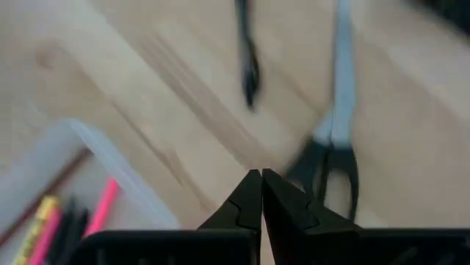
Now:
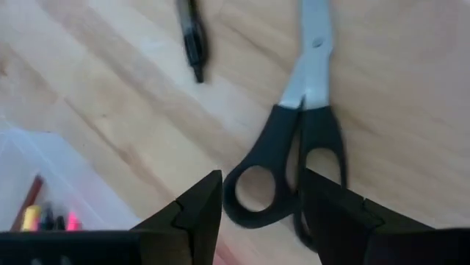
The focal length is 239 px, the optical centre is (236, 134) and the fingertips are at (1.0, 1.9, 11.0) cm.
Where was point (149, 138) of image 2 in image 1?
[193, 147]
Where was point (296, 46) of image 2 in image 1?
[328, 97]
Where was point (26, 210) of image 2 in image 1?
[43, 199]
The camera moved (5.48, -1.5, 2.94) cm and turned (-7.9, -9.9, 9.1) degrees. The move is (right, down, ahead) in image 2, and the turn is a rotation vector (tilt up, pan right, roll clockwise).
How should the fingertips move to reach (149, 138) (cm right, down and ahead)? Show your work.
In image 1: (193, 147)
Lens distortion: small
Corrected for the turn = (193, 147) rotated by (7.9, 9.9, -9.1) degrees = (235, 117)
Shift in x = 235 − 149 = 86 px
Pixels from centre = 235 − 236 = -1 px
Depth = (focal length × move right − pixels from centre × move ahead) ÷ shift = (239 × 5.48 − (-1) × 2.94) ÷ 86 = (1309.72 − (-2.94)) ÷ 86 = 1312.66 ÷ 86 = 15.3 cm
Right of the camera = (x − centre x) × depth ÷ focal length = (149 − 236) × 15.3 ÷ 239 = -5.6 cm
Down from the camera = (y − centre y) × depth ÷ focal length = (138 − 134) × 15.3 ÷ 239 = 0.3 cm
Offset = (right, down, depth) − fingertips = (-5.6, 0.3, 15.3) − (1.0, 1.9, 11.0) = (-6.6, -1.6, 4.3) cm
Would closing now pinch that exact spot? no
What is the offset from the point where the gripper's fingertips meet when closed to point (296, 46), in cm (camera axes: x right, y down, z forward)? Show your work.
In image 1: (328, 97)
Lens distortion: small
Corrected for the turn = (328, 97) rotated by (7.9, 9.9, -9.1) degrees = (373, 38)
Shift in x = 373 − 296 = 77 px
Pixels from centre = 373 − 236 = 137 px
Depth = (focal length × move right − pixels from centre × move ahead) ÷ shift = (239 × 5.48 − 137 × 2.94) ÷ 77 = (1309.72 − 402.78) ÷ 77 = 906.94 ÷ 77 = 11.8 cm
Right of the camera = (x − centre x) × depth ÷ focal length = (296 − 236) × 11.8 ÷ 239 = 3.0 cm
Down from the camera = (y − centre y) × depth ÷ focal length = (46 − 134) × 11.8 ÷ 239 = -4.3 cm
Offset = (right, down, depth) − fingertips = (3.0, -4.3, 11.8) − (1.0, 1.9, 11.0) = (2.0, -6.2, 0.8) cm
Would closing now pinch that exact spot? no
